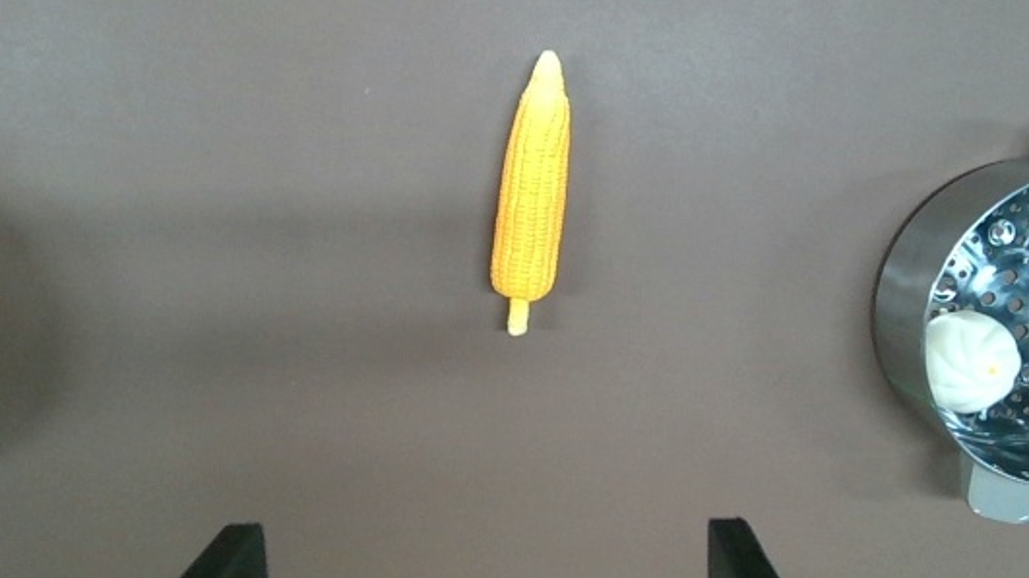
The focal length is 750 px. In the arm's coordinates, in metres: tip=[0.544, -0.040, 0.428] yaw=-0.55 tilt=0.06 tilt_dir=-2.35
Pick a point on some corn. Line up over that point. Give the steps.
Corn: at (524, 245)
Spot straight below the gripper: (526, 247)
Error right in the picture ~ -0.002 m
Error up in the picture ~ 0.002 m
Picture right, in the arm's axes = (cos(yaw), sin(yaw)) = (cos(-0.55), sin(-0.55)) = (0.853, -0.523)
Picture up, in the arm's axes = (-sin(yaw), cos(yaw)) = (0.523, 0.853)
Move = error right * picture right + error up * picture up = -0.002 * (0.853, -0.523) + 0.002 * (0.523, 0.853) = (-0.001, 0.003) m
New position = tip + move = (0.544, -0.040) + (-0.001, 0.003) = (0.543, -0.037) m
Length of the move = sqrt((-0.001)**2 + 0.003**2) = 0.003 m
Lined up already (within 0.02 m)? 0.003 < 0.02, so yes
